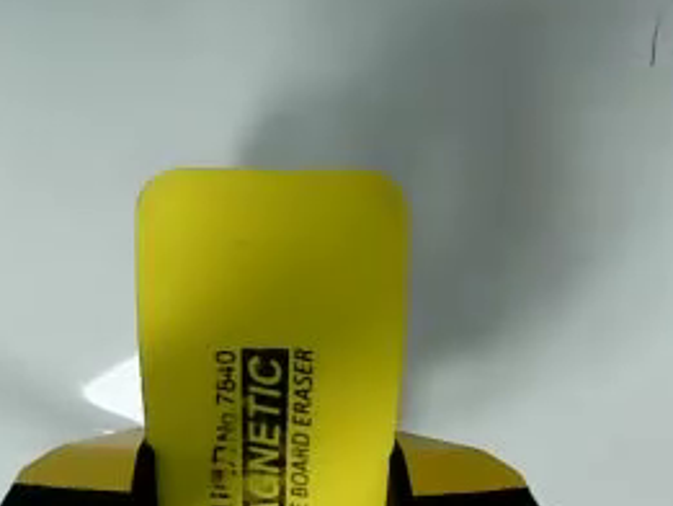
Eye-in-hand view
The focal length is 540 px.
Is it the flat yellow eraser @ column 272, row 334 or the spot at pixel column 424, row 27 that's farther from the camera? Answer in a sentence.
The spot at pixel column 424, row 27 is the farther one.

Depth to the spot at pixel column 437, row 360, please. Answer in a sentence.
That's 0.165 metres.

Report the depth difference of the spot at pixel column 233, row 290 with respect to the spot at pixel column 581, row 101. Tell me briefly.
-0.075 metres.

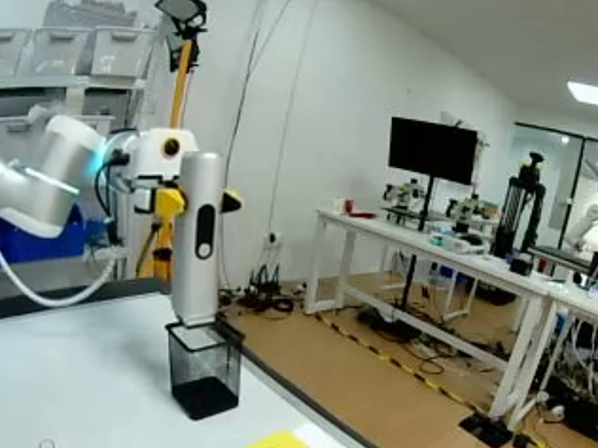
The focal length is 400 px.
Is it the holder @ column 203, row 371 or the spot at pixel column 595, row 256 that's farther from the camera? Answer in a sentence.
The spot at pixel column 595, row 256 is the farther one.

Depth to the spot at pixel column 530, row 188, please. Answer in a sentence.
That's 3.700 metres.

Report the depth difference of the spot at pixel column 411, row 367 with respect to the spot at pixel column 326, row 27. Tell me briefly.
-0.883 metres.

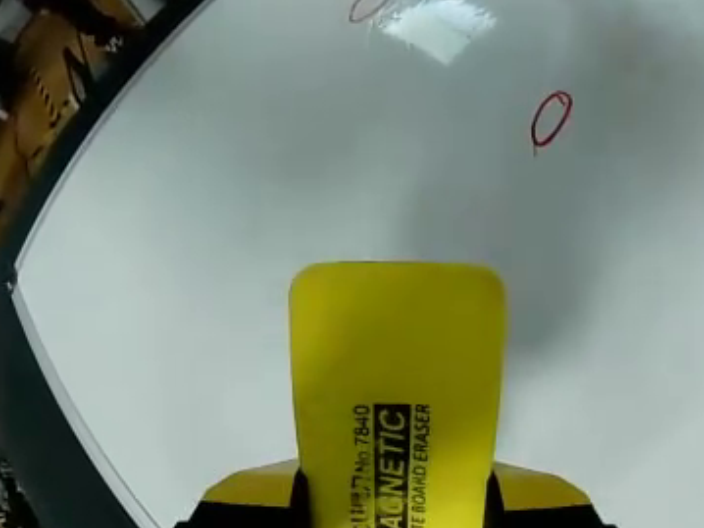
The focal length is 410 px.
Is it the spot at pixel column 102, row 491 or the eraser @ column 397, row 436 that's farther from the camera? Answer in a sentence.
The spot at pixel column 102, row 491 is the farther one.

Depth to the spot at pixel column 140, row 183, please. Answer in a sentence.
That's 0.274 metres.

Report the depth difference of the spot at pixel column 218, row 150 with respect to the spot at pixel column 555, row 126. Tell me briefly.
0.057 metres.

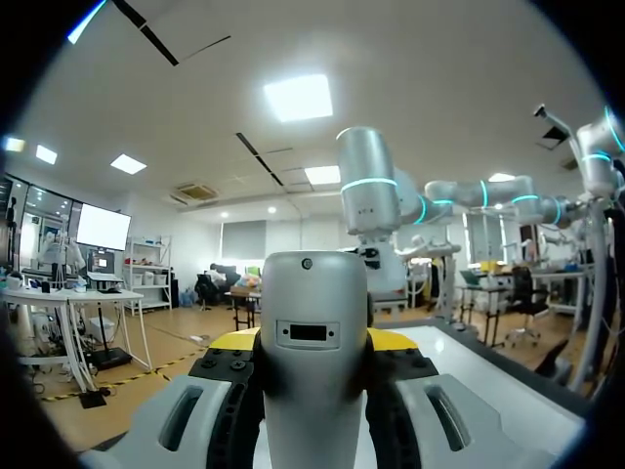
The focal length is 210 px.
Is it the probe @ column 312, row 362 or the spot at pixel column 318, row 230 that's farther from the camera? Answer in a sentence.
The spot at pixel column 318, row 230 is the farther one.

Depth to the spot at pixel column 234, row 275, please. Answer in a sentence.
That's 5.402 metres.

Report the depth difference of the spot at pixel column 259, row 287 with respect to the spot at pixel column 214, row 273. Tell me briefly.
-3.029 metres.

